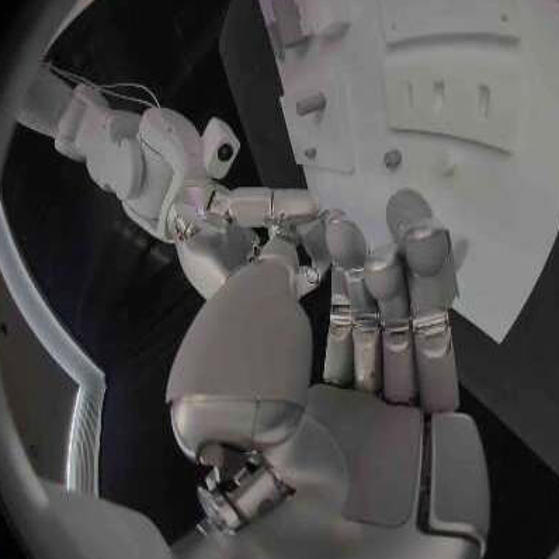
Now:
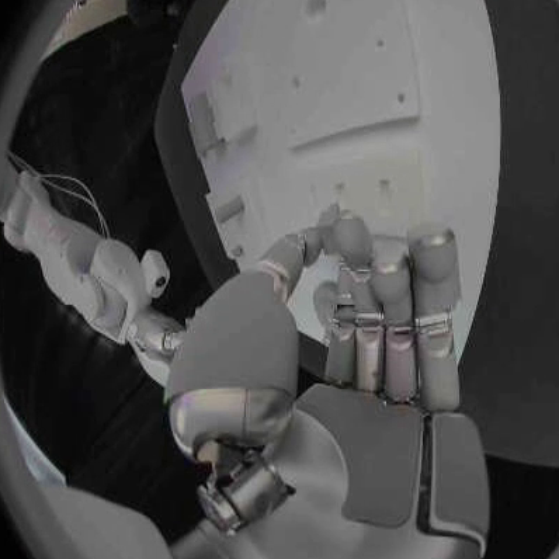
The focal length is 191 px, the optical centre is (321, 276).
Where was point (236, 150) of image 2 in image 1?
[323, 46]
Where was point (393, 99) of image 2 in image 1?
[496, 17]
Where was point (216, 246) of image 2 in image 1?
[286, 149]
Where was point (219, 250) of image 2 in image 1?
[288, 153]
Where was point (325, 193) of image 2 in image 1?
[421, 90]
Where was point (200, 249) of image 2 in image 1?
[263, 159]
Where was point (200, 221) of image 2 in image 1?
[267, 128]
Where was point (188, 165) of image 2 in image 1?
[260, 70]
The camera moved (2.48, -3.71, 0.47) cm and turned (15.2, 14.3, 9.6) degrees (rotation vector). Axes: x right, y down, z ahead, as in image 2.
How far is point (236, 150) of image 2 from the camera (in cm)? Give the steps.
Same point in image 1: (323, 46)
Lens distortion: too large to triangulate
Depth by eye ≈ 19.0 cm
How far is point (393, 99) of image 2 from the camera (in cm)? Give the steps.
Same point in image 1: (496, 17)
Lens distortion: too large to triangulate
Depth by eye ≈ 8.7 cm
